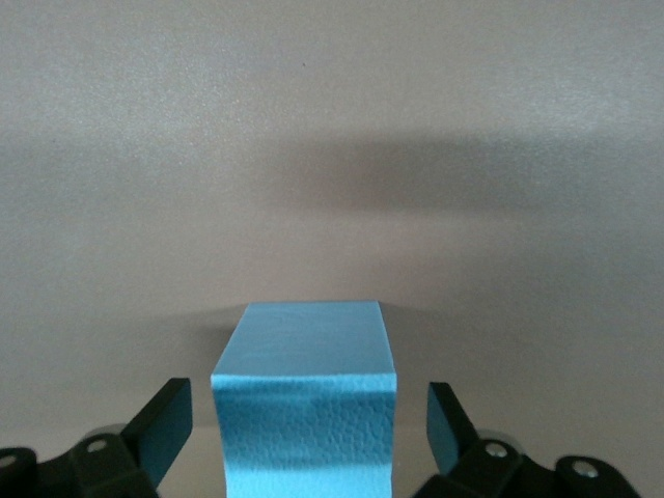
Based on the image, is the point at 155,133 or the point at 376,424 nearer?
the point at 376,424

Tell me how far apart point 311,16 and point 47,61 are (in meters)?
0.106

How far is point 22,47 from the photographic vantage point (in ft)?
0.512

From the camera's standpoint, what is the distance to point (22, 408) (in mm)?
195

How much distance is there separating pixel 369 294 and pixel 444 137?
7.5 centimetres

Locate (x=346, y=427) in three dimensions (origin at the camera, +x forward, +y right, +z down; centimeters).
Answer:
(12.6, 0.3, 5.5)

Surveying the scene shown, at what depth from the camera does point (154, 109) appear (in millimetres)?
162

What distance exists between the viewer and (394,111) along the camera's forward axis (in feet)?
0.538

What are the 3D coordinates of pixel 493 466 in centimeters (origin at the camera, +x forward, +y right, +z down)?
(9.8, 3.9, 5.2)

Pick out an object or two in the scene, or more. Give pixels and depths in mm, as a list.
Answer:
- blue block [306, 415]: 125 mm

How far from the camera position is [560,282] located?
0.600ft

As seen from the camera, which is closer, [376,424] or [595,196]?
[376,424]

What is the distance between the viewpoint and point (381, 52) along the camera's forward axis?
15.8 centimetres

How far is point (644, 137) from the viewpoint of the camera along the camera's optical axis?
16.8 centimetres

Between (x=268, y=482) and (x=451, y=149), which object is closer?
(x=268, y=482)

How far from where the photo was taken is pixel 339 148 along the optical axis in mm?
167

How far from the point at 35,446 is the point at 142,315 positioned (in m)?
0.093

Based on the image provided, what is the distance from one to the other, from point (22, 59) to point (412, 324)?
195mm
